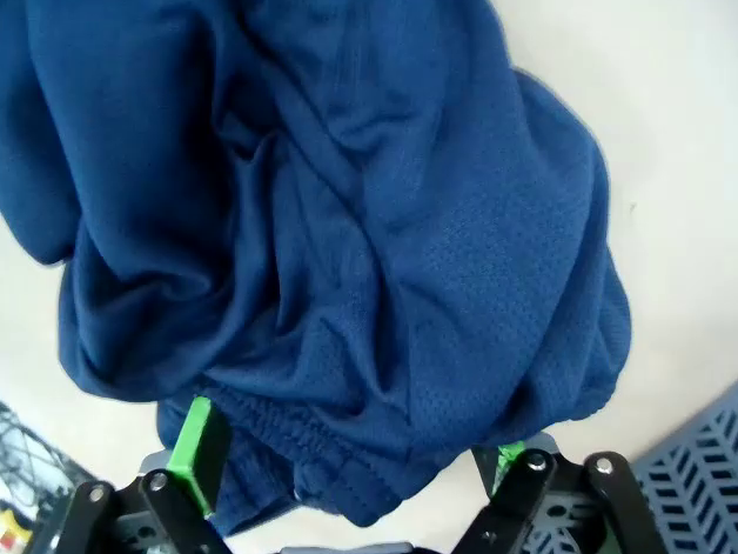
> Camera distance of the spot at (34, 412) in metres?
0.250 m
> What's the straight distance from the spot at (564, 232) over to the spot at (347, 160) in metres?
0.057 m
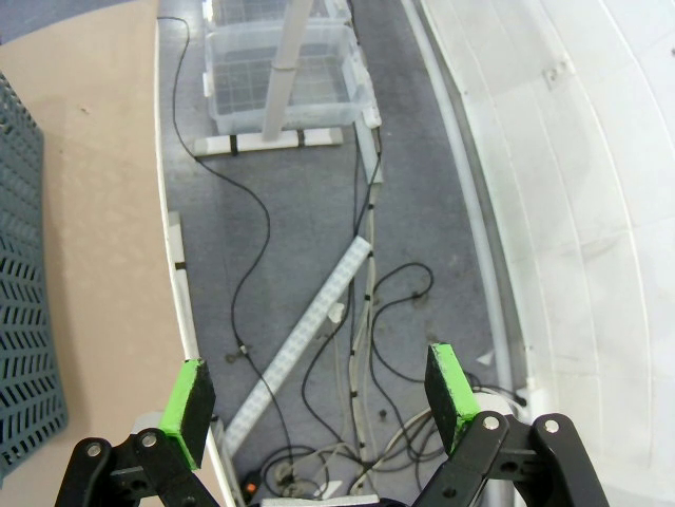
> Camera distance of the spot at (332, 286) in metres?
1.221 m
> What's the straight distance from the spot at (332, 286) over to the floor @ (422, 211) in metres?
0.429 m
